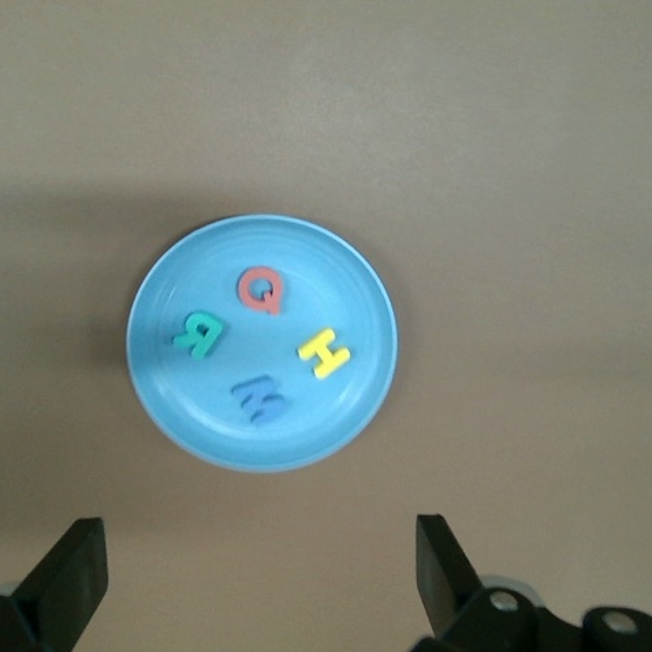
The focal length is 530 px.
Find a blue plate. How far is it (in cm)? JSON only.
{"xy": [261, 331], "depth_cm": 40.6}
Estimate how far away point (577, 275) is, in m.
0.408
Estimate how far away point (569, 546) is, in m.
0.481
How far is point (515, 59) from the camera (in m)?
0.362
